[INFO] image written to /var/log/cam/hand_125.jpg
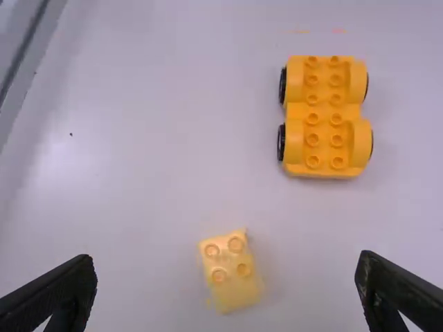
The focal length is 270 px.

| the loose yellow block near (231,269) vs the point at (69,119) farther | The point at (69,119) |
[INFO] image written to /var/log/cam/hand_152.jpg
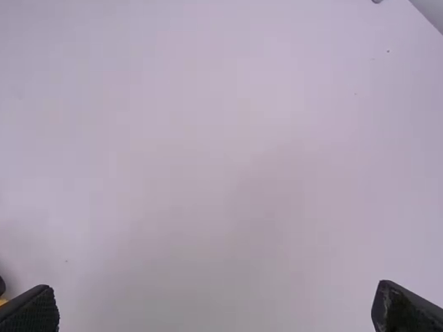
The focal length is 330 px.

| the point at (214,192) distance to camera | 21.4 cm |
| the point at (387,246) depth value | 23.3 cm |
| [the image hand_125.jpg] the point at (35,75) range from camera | 25.3 cm |
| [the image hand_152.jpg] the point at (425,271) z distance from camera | 23.4 cm |
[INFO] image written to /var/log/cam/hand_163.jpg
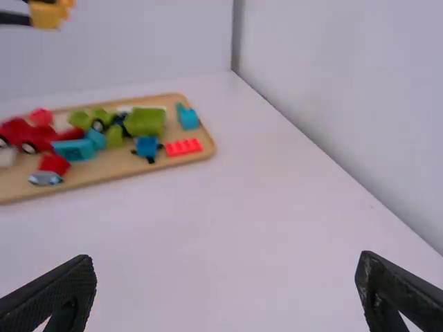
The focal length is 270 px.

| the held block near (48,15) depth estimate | 27.0 cm |
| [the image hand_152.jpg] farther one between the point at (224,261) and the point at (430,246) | The point at (430,246) |
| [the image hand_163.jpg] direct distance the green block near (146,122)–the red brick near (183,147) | 9.4 cm |
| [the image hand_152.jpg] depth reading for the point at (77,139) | 20.2 cm |
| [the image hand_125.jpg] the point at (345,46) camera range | 23.4 cm |
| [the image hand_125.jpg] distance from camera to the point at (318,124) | 19.2 cm |
